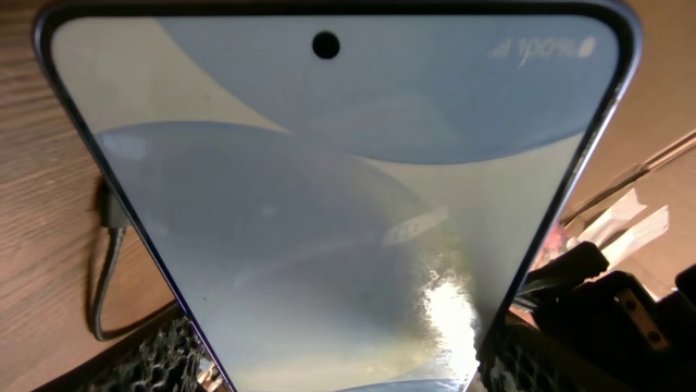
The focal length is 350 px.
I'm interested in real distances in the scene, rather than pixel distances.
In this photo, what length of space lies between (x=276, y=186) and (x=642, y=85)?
0.844 metres

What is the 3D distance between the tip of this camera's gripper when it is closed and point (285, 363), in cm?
1.9

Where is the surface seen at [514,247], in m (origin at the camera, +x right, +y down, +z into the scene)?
(0.033, 0.010, 0.070)

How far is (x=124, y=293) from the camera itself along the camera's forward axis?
222mm

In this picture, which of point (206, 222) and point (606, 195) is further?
point (606, 195)

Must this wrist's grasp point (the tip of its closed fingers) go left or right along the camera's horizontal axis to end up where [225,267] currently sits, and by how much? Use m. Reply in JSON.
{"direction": "left", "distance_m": 0.025}

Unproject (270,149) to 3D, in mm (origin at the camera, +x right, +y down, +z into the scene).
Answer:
(-13, -8, 60)

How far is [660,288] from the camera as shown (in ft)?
2.682

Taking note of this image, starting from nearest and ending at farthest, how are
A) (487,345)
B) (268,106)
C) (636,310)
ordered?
(268,106)
(487,345)
(636,310)

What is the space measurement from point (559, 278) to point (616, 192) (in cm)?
72.1

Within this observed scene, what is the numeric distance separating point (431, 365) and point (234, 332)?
5.2 centimetres

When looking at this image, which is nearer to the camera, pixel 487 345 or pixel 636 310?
pixel 487 345

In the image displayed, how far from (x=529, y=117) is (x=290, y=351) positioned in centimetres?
7.7

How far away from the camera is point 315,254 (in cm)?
7.3

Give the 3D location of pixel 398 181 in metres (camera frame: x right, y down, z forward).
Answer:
(0.009, -0.003, 0.063)

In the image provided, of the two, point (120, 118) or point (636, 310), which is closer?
point (120, 118)

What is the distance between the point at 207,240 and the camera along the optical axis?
0.234 feet

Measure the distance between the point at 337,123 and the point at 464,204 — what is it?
0.091ft

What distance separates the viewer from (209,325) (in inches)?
3.38

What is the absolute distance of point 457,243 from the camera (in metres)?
0.070

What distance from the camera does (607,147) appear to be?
0.742 meters

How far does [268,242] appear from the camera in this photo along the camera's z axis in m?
0.071

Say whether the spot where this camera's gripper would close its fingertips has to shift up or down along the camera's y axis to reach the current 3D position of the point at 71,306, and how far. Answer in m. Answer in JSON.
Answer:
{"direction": "down", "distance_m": 0.023}

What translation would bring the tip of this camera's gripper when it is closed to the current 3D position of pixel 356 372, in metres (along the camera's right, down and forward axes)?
(0.003, 0.014, 0.001)

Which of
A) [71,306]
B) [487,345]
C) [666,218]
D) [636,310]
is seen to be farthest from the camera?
[666,218]

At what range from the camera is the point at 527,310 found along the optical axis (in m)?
0.250
